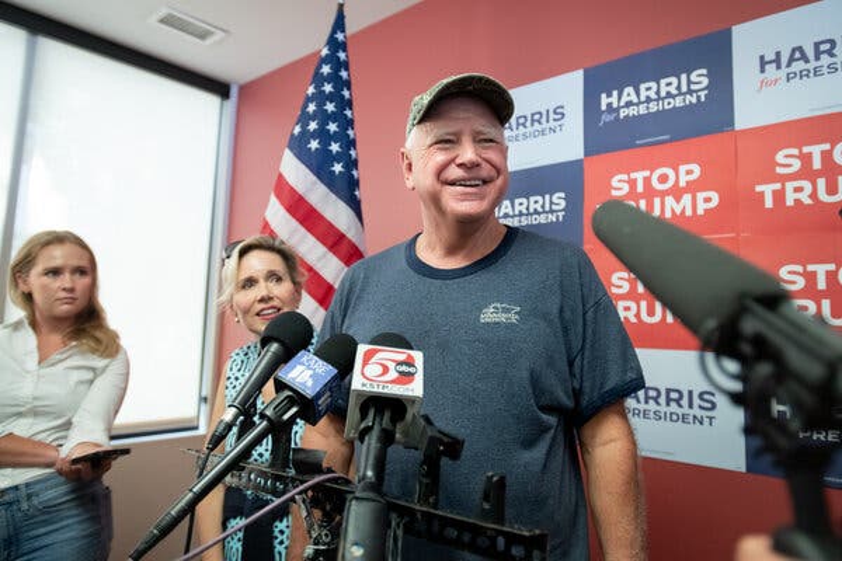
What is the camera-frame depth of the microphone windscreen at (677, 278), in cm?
36.7
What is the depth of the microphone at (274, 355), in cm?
79.5
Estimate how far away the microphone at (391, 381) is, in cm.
63.2
